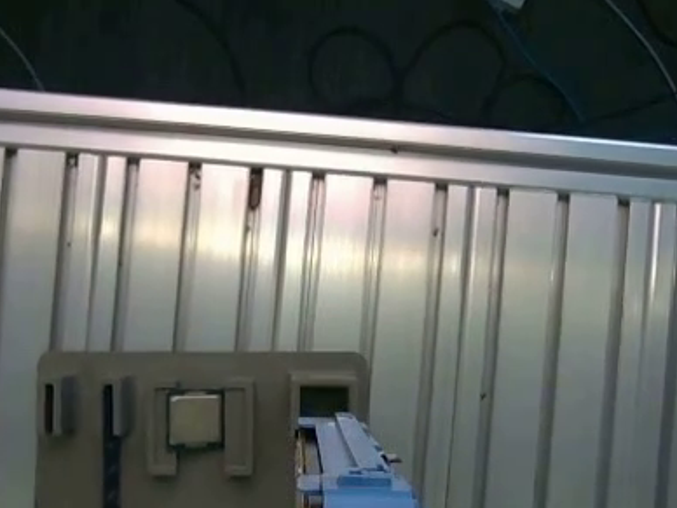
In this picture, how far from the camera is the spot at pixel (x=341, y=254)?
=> Around 17.7 in.
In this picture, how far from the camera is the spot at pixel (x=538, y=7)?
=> Around 54.0 in.
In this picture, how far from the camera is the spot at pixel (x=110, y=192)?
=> Around 17.6 in.
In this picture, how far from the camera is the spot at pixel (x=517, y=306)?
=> Around 17.8 in.
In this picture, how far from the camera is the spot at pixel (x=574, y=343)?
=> Around 17.7 in.
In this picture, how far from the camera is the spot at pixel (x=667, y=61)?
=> Around 54.1 in.
